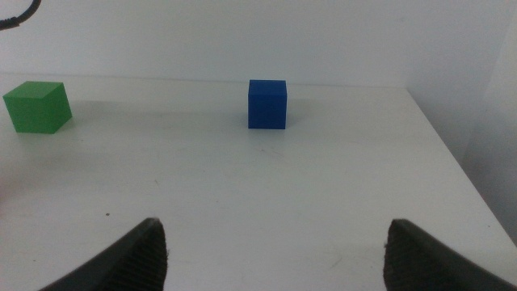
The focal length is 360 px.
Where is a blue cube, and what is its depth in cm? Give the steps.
Pixel: (268, 103)
Endpoints: (267, 80), (267, 128)
Apparent span = 128 - 80 = 48 px
True span ≈ 6.7 cm
Distance from the camera = focal length × true span / apparent span = 360 × 6.7 / 48 = 50.2 cm
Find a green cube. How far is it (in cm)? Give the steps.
Pixel: (36, 105)
Endpoints: (37, 82), (37, 132)
Apparent span = 132 - 82 = 50 px
True span ≈ 6.8 cm
Distance from the camera = focal length × true span / apparent span = 360 × 6.8 / 50 = 49.0 cm
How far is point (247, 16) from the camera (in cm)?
59.1
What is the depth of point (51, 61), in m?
0.653
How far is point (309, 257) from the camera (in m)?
0.306
